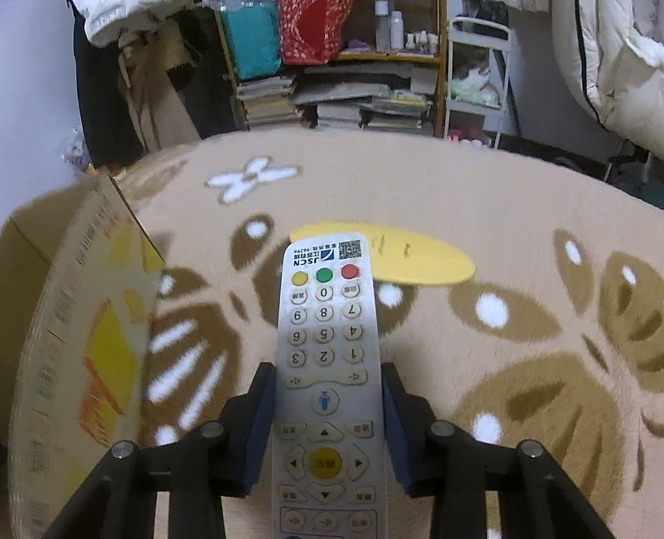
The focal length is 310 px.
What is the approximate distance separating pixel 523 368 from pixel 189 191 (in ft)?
1.213

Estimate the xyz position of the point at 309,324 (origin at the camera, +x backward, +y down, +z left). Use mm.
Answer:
(-125, 22, 9)

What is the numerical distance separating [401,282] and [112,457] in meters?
0.194

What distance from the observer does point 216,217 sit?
0.923 feet

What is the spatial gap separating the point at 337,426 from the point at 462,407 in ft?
0.323

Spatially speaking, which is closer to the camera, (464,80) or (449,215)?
(449,215)

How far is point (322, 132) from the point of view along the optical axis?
0.395 meters

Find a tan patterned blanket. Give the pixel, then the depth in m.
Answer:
(527,336), 0.180 m

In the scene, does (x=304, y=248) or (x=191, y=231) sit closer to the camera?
(x=304, y=248)

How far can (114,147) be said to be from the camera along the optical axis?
2.544ft

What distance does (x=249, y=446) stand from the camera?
7.0 cm

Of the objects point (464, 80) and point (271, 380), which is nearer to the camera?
point (271, 380)

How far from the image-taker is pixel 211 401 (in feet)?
0.567

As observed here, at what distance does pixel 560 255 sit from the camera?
0.221 metres

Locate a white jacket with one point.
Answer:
(636, 62)

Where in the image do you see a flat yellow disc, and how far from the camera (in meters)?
(407, 256), 0.221 meters

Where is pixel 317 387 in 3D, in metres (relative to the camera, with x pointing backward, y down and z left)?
(-0.109, 0.044, 0.005)

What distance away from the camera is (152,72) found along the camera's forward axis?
0.714m

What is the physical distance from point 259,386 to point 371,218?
19.1cm

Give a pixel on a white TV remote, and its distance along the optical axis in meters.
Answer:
(325, 385), 0.109 meters

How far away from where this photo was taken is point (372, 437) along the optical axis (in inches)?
3.74
